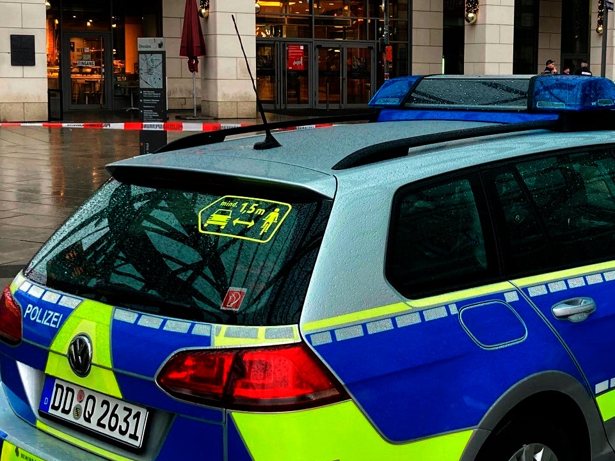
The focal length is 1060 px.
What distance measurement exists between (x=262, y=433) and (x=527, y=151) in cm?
151

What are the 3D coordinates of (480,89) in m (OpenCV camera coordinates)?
(0.92, -0.75, 5.53)

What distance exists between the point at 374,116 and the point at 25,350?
237 centimetres

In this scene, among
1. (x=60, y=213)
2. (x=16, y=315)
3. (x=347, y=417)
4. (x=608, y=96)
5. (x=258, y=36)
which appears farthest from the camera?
(x=258, y=36)

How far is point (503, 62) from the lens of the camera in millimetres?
34975

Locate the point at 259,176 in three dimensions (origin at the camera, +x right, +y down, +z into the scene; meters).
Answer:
(-0.14, -0.17, 3.27)

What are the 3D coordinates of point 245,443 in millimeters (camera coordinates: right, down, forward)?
(-163, 570, 2883)

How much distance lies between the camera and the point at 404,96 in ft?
18.5

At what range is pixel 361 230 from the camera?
122 inches

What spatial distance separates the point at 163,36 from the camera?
3389 cm

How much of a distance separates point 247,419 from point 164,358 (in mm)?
331

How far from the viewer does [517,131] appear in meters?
3.97

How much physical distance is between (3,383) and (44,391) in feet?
1.04

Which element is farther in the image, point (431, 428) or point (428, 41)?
point (428, 41)

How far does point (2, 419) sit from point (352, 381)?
1.40 metres

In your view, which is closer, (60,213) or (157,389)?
(157,389)

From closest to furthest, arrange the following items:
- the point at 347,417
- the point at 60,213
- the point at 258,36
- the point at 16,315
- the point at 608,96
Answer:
the point at 347,417
the point at 16,315
the point at 608,96
the point at 60,213
the point at 258,36

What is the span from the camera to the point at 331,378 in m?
2.90

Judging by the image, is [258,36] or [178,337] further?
[258,36]

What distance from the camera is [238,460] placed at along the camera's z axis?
9.53 feet

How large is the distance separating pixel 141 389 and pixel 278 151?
0.94 metres

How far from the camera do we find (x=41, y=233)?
11.1 metres

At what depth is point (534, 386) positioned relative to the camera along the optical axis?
328cm
